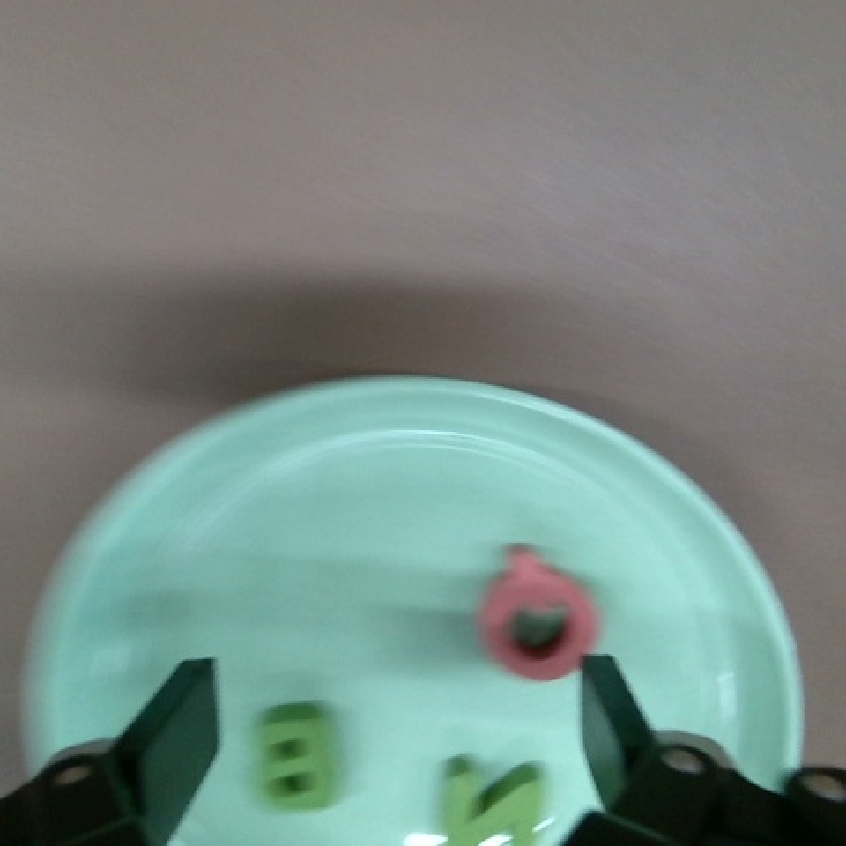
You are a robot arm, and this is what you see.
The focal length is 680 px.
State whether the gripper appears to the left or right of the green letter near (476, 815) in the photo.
left

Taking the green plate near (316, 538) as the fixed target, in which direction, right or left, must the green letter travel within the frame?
left

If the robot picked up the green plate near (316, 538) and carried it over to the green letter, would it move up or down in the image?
down

